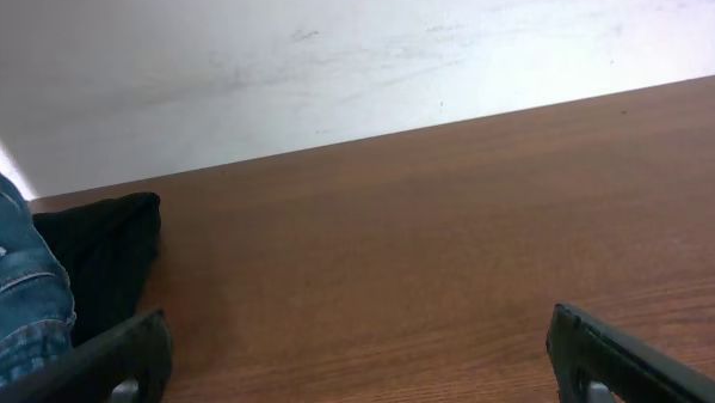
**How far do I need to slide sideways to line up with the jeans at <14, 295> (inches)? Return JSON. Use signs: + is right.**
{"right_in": -8.7}

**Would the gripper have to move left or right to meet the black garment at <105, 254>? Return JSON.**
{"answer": "left"}

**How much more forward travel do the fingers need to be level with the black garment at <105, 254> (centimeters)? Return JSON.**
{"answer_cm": 22.8}

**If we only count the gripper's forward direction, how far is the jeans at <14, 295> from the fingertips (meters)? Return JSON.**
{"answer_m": 0.118}

